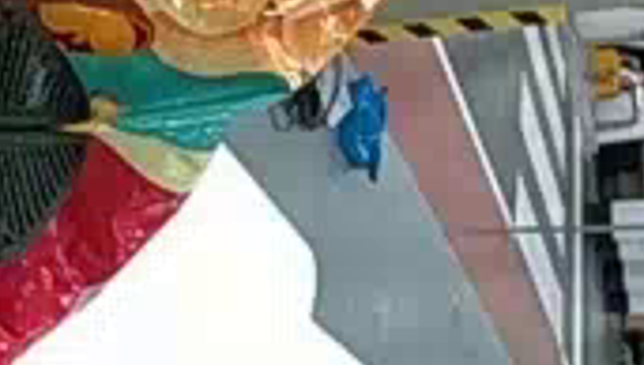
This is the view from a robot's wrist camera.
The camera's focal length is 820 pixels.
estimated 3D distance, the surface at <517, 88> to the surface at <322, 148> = 12 feet
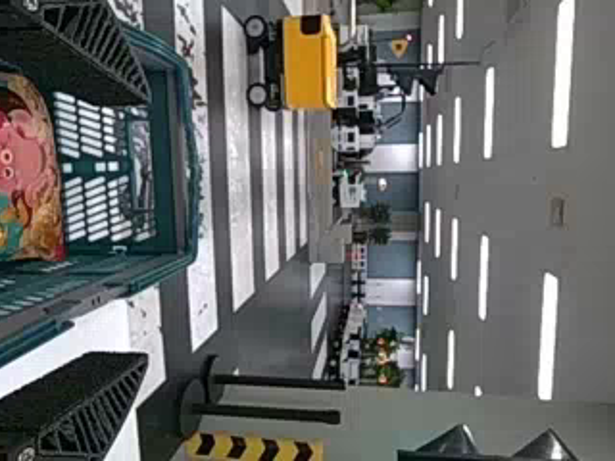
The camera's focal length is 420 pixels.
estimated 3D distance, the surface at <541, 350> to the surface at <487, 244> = 8 feet
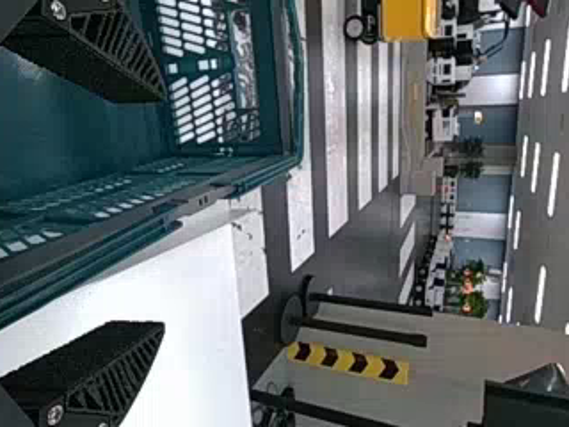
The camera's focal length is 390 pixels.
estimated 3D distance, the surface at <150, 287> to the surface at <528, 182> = 38 feet
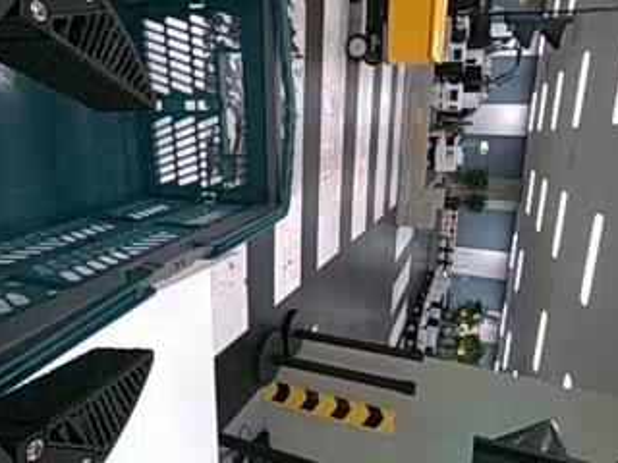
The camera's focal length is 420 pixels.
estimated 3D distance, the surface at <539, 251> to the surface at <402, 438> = 26 feet
